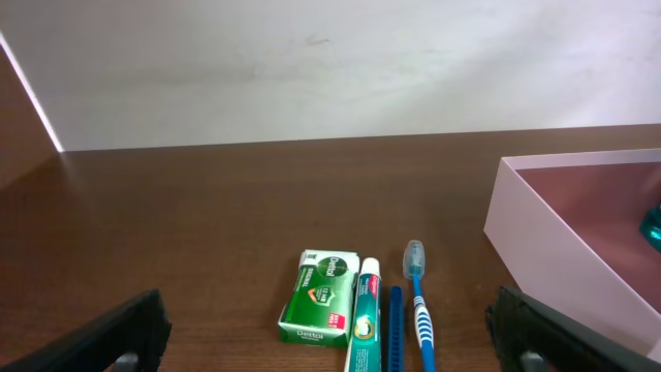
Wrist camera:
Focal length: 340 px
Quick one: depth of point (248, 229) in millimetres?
412
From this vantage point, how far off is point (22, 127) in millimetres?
589
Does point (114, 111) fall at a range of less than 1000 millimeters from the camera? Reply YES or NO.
YES.
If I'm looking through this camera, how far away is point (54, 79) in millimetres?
587
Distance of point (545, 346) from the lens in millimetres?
72
